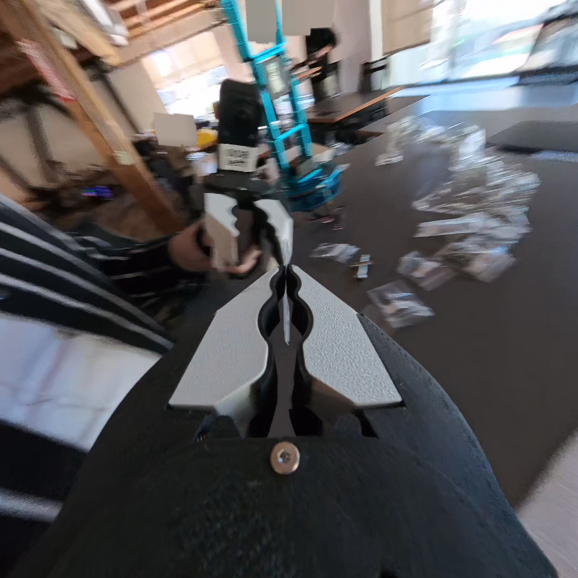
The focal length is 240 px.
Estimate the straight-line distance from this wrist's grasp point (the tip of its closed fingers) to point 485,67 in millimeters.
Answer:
4629

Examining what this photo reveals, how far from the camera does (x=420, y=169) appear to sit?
0.448 metres

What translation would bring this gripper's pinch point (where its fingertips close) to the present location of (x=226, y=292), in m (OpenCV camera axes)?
(-0.092, 0.018, 0.212)

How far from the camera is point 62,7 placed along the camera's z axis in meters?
3.384

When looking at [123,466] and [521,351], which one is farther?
[521,351]

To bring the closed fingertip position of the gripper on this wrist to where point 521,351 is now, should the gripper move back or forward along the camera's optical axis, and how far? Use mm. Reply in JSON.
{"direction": "forward", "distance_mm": 39}

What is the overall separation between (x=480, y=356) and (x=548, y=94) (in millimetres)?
2154

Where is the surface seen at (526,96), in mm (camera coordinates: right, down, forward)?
(1445, -1174, 1477)

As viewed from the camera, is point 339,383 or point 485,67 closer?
point 339,383

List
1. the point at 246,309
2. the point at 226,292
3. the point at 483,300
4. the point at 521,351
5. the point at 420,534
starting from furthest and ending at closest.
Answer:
the point at 226,292 > the point at 483,300 > the point at 521,351 > the point at 246,309 > the point at 420,534

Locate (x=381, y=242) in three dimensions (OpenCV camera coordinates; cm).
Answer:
(12.9, -6.5, 34.0)

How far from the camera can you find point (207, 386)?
6.9cm

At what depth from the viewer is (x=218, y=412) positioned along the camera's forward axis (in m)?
0.063

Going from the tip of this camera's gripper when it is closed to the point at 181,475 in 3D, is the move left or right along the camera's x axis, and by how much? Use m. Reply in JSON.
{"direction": "left", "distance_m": 0.019}

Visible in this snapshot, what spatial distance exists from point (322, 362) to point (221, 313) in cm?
4.4

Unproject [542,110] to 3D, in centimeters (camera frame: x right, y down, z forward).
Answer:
(48.6, -34.3, 46.5)

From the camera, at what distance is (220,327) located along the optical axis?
0.089 m

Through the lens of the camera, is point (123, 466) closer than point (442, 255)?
Yes

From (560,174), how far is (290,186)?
0.365 metres

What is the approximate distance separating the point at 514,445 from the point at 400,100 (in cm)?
439.5

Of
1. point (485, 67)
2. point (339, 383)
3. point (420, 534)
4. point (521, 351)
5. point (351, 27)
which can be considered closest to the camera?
point (420, 534)

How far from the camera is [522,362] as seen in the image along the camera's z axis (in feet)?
0.613

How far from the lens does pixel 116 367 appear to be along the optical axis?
8.93 inches

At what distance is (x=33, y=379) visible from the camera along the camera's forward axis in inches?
6.97

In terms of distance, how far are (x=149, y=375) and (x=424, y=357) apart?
21.5cm

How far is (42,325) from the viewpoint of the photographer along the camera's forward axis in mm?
199

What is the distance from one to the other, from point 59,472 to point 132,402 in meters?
0.171
